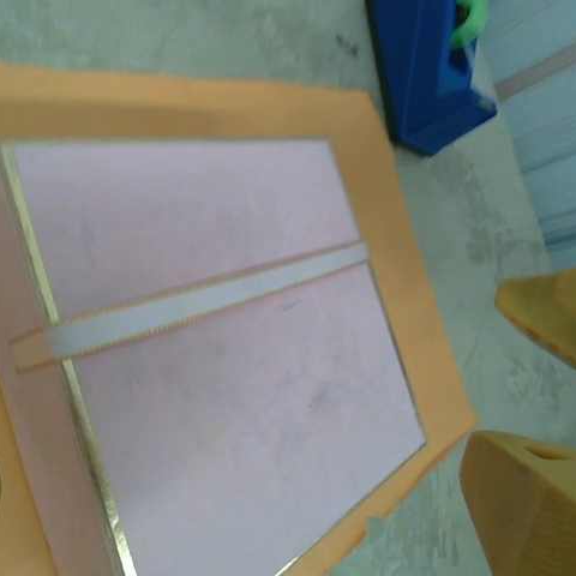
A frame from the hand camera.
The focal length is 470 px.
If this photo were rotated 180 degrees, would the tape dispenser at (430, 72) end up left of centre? Yes.
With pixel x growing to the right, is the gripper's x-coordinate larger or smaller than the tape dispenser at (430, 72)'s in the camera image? Smaller.
